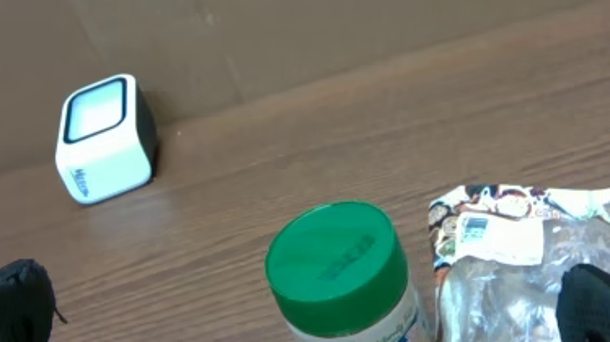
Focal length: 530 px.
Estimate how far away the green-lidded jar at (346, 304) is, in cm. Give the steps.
True size ~ 5.7 cm
Opposite edges: (290, 323), (410, 283)
Size in the image = sqrt((410 - 290)**2 + (323 - 283)**2) = 126 px
Depth = focal length * true size / size in the image = 530 * 5.7 / 126 = 24.0 cm
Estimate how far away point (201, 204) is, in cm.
48.2
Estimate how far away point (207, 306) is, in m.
0.364
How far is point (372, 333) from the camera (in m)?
0.232
